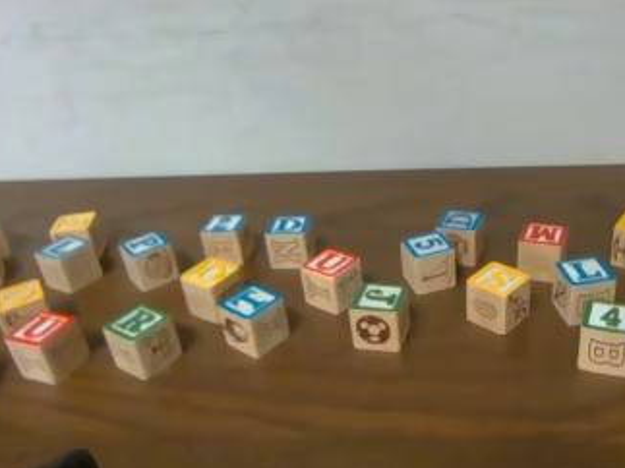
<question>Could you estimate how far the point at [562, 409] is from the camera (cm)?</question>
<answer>around 31.3 cm</answer>
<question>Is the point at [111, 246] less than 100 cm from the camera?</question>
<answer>yes</answer>
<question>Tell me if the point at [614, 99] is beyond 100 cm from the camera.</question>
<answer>no</answer>
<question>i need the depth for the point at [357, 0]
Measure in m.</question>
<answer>around 0.558 m</answer>
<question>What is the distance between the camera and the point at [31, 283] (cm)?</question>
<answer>around 45.2 cm</answer>
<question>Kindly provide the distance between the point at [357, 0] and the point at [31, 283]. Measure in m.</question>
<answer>around 0.344 m</answer>
